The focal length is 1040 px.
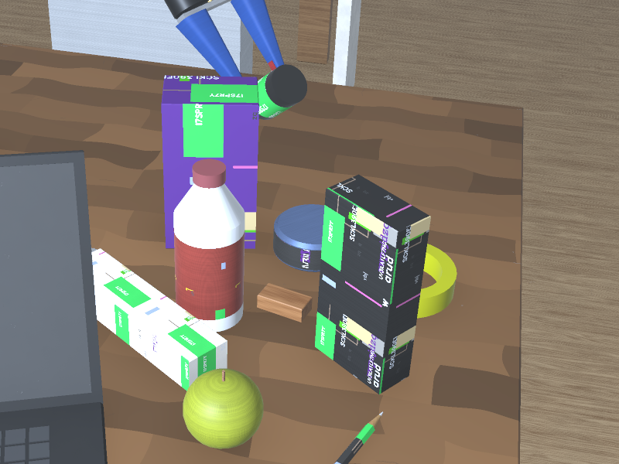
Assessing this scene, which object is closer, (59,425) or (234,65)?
(59,425)

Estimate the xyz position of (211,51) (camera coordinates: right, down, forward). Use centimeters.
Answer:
(-10.5, -19.4, 111.8)

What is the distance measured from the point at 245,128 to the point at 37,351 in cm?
30.7

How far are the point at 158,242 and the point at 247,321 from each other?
16.4 centimetres

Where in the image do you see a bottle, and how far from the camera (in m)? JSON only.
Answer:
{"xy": [280, 90], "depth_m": 1.110}

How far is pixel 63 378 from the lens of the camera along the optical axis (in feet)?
2.895

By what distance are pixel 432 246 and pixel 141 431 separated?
1.238 ft

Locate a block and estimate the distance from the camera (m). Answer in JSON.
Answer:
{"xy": [284, 302], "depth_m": 1.015}

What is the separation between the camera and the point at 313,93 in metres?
1.435

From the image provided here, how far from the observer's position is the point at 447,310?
1044mm

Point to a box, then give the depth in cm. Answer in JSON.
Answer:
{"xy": [210, 134], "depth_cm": 103.5}

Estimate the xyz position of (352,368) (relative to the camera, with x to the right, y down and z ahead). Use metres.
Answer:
(0.039, 0.125, 0.952)

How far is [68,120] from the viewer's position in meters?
1.334

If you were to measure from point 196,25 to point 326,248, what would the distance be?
33.0 centimetres

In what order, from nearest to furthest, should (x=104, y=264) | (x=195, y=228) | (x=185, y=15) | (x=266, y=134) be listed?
(x=195, y=228)
(x=104, y=264)
(x=185, y=15)
(x=266, y=134)

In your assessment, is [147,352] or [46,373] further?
[147,352]

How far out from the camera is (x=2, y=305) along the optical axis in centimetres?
85.9

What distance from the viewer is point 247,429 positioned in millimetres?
846

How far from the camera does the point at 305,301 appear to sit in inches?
40.06

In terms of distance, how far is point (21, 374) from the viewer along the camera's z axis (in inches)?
34.41
